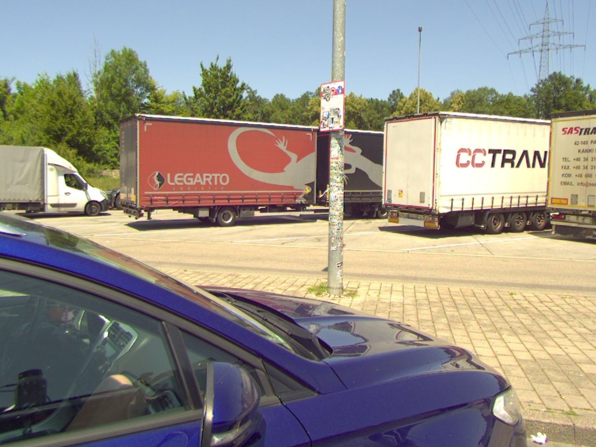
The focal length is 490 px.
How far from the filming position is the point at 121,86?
38.8m

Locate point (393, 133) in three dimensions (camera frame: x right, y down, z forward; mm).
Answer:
(3369, -3097, 17421)

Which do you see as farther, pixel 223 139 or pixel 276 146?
pixel 276 146

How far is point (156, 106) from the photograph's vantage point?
40.6 metres

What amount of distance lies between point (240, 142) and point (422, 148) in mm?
7041

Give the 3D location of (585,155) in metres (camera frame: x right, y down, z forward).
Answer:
(8.97, -2.07, 15.69)

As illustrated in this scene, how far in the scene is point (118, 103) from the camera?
40.3 meters

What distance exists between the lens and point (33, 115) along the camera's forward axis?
37.6m

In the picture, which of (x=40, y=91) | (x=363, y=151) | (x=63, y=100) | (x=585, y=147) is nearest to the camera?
(x=585, y=147)

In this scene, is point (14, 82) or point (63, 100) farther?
point (14, 82)

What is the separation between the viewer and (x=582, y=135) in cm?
1572

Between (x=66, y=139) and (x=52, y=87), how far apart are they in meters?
8.02

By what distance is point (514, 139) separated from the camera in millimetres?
18105

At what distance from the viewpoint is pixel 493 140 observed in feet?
57.2

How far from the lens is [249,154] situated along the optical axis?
63.5 feet

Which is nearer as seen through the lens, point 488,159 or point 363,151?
point 488,159

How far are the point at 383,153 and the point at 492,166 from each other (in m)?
3.80

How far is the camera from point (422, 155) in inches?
643

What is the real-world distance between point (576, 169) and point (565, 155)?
601 millimetres

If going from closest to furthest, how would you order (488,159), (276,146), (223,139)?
(488,159) → (223,139) → (276,146)

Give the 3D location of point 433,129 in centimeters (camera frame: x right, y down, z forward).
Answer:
(436, -294, 1592)

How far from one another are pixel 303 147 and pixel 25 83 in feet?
114

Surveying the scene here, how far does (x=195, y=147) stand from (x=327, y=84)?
12361 mm
